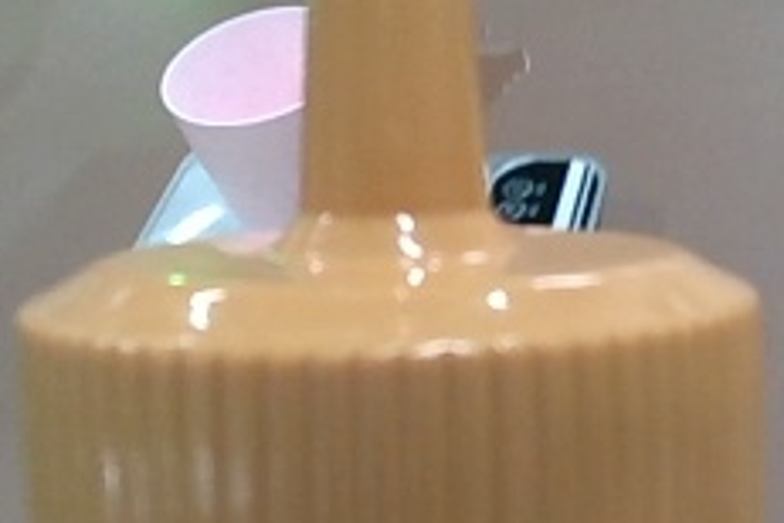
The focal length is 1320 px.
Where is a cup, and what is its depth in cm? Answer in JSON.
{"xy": [232, 86], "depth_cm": 52.5}
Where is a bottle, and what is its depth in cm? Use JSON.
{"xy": [392, 477], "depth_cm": 6.9}
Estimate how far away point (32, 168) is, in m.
0.70
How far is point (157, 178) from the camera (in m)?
0.67
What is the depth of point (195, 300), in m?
0.07
